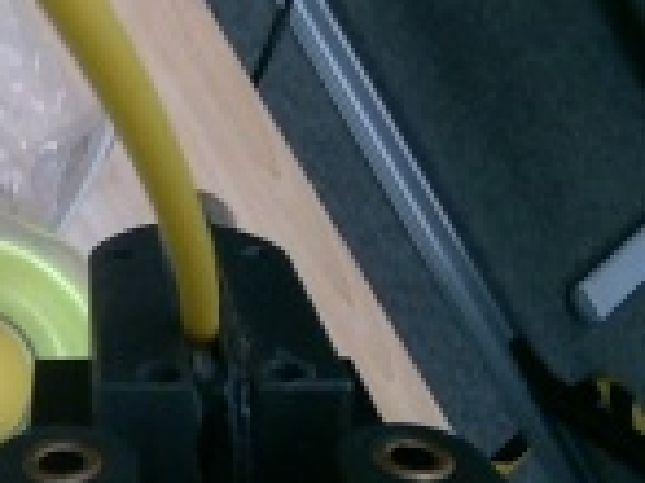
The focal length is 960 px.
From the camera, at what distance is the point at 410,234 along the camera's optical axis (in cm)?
156.0

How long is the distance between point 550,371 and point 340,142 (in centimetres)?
49.6

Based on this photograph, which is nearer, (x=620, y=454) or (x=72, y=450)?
(x=72, y=450)

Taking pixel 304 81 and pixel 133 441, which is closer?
pixel 133 441

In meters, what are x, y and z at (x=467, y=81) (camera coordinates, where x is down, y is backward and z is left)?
(-0.262, -1.651, -0.223)

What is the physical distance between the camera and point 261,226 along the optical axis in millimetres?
574

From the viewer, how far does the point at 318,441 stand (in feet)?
0.276

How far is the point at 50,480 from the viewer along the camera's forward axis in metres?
0.069

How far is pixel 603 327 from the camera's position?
1.730 m

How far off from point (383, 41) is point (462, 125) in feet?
0.624

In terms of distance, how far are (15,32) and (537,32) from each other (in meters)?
1.389

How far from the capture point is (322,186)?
1.485m

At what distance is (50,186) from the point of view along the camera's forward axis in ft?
1.621

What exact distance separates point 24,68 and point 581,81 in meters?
1.443

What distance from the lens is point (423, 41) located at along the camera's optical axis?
1610 millimetres

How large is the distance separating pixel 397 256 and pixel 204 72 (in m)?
0.995

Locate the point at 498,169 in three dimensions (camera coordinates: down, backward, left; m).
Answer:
(-0.118, -1.655, -0.271)

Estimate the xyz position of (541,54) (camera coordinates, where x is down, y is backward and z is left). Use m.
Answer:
(-0.320, -1.757, -0.359)

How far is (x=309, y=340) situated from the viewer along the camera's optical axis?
0.294 feet

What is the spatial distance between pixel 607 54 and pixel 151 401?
6.144 feet
